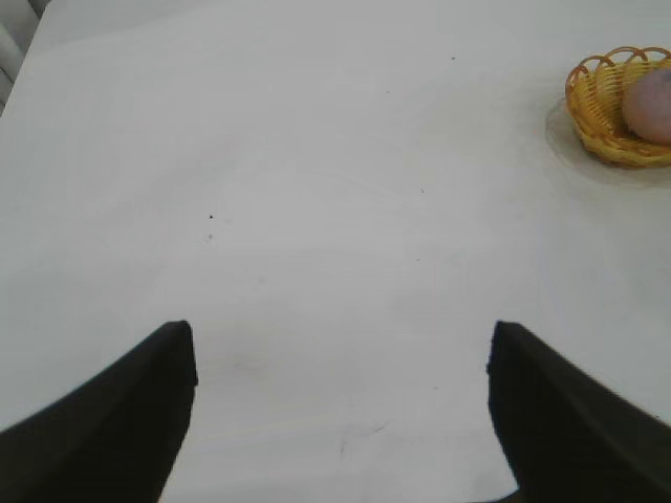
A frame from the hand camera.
distance from the peach near [652, 105] to the basket near [613, 115] is roughly four centimetres
The distance from the camera to the peach near [652, 105] is forty-two centimetres.
Comparing point [94, 36] with point [376, 137], the nearer to the camera is point [376, 137].
Between point [23, 467] and point [480, 133], the one more in the foreground is point [23, 467].
Looking through the camera, the basket near [613, 115] is about forty-six centimetres away.
Depth comparison of point [381, 287] and point [273, 71]: the farther is point [273, 71].
From the viewpoint of this photo, point [515, 376] is eleven centimetres away.
